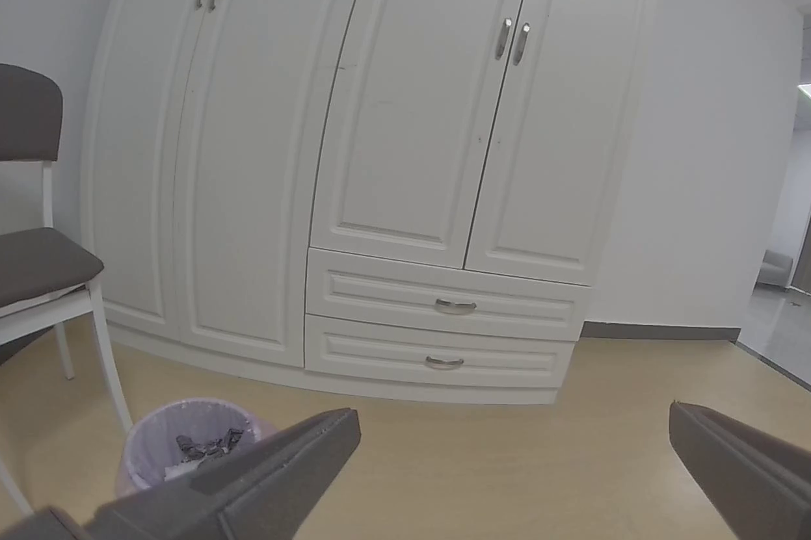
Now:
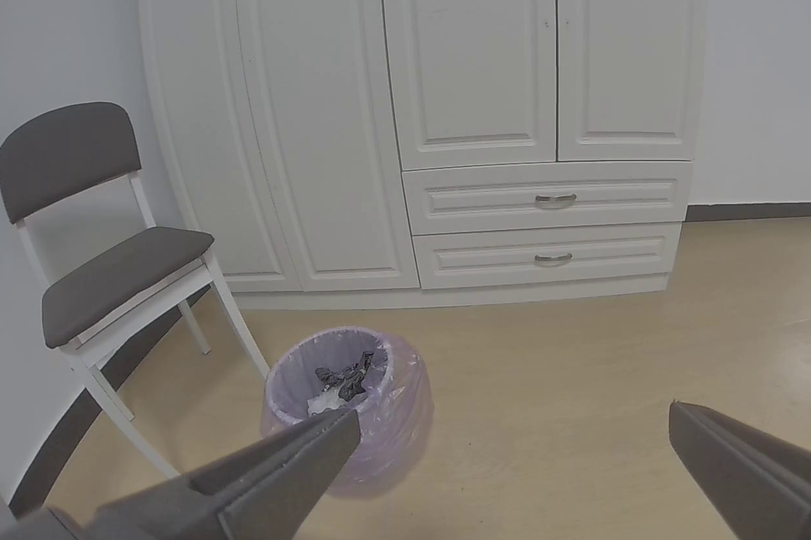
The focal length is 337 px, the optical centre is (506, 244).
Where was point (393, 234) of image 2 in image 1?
[286, 307]
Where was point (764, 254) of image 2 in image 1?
[653, 374]
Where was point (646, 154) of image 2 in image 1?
[548, 275]
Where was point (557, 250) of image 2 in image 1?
[449, 354]
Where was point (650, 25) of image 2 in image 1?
[573, 159]
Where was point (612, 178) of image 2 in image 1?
[514, 293]
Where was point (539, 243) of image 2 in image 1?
[432, 344]
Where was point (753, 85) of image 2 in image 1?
[660, 218]
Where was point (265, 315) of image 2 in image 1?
[137, 356]
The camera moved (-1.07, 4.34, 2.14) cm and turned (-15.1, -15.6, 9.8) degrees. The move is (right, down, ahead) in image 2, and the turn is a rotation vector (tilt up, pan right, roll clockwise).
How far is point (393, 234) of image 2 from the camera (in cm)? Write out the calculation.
In image 1: (286, 307)
Lens distortion: too large to triangulate
Depth by eye ≈ 92.0 cm
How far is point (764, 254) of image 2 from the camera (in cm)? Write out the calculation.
In image 1: (653, 374)
Lens distortion: too large to triangulate
Depth by eye ≈ 126.5 cm
